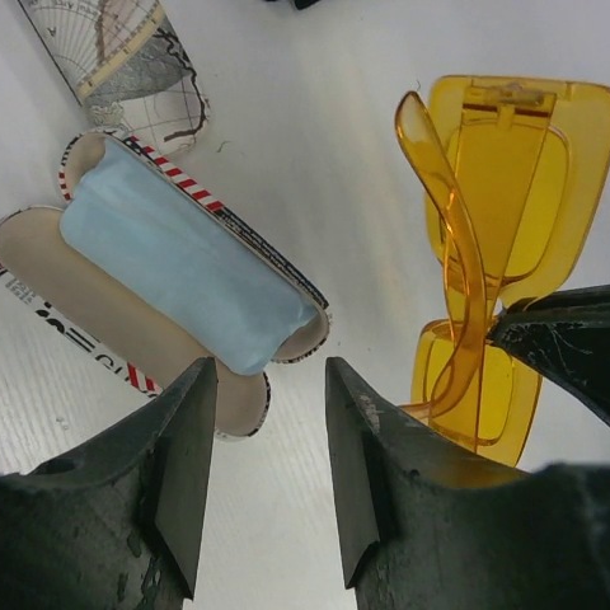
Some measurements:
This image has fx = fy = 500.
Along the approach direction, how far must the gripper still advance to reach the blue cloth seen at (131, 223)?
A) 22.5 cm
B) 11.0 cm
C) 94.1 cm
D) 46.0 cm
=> B
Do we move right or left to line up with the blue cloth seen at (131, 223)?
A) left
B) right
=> A
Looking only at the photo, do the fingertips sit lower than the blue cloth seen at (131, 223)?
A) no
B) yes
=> B
